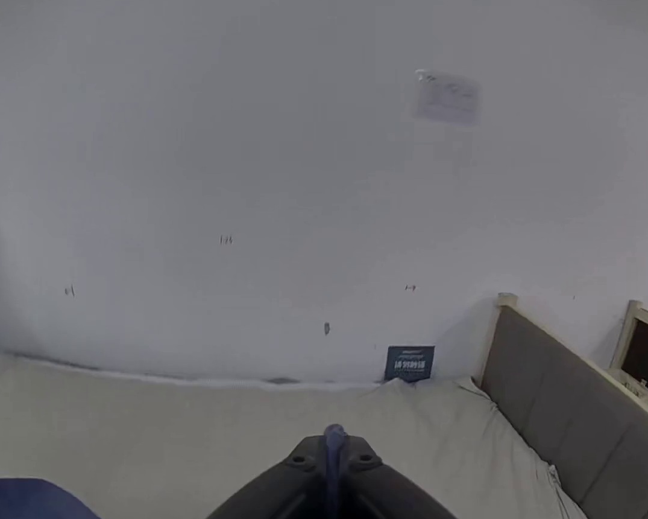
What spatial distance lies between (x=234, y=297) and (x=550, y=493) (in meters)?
1.077

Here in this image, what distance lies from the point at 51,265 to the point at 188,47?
932mm

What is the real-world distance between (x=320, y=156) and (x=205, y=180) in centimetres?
36.9

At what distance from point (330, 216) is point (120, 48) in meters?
0.954

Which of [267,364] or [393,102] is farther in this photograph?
[267,364]

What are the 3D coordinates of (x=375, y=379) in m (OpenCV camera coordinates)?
(0.191, 0.442, 1.201)

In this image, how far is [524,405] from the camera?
2.646 feet

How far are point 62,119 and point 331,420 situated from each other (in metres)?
1.385

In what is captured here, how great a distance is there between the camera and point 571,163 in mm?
1066

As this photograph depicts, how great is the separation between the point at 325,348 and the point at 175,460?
2.068 ft

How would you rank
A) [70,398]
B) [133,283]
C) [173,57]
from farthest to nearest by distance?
[133,283] > [173,57] > [70,398]

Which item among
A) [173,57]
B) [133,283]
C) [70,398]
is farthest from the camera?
[133,283]

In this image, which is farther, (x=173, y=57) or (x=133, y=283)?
(x=133, y=283)

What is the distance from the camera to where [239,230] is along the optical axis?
107.4cm

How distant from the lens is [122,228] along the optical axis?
104.9 cm

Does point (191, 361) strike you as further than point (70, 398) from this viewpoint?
Yes

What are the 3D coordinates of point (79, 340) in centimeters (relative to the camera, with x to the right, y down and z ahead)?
(-97.6, 29.4, 111.7)

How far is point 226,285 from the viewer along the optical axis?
1.106 m

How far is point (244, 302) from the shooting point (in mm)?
1120

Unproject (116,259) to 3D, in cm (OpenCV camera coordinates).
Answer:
(-72.7, -1.7, 106.8)

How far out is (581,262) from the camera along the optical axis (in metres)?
1.148

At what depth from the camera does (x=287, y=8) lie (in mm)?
927

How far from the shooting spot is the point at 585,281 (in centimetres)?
116.4
